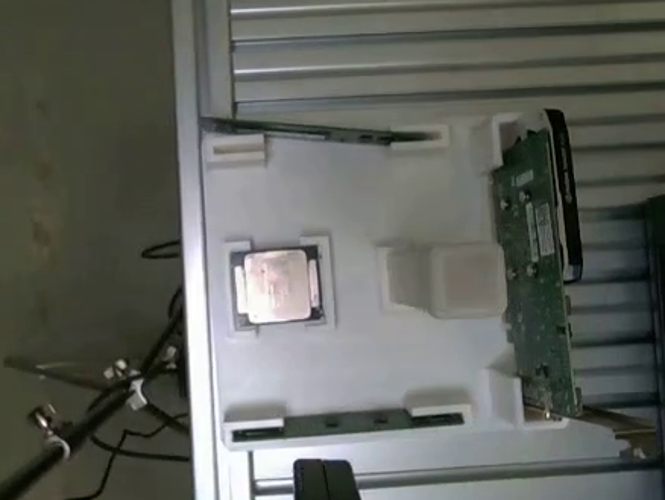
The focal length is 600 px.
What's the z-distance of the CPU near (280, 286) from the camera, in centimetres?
approx. 35.5 centimetres
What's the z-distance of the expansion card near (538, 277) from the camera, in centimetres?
approx. 32.9 centimetres
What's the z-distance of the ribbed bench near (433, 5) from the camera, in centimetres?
approx. 39.3 centimetres
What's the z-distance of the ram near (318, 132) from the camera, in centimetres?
approx. 35.5 centimetres
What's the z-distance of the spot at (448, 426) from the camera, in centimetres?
approx. 35.0 centimetres
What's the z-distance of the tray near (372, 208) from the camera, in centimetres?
approx. 37.6 centimetres
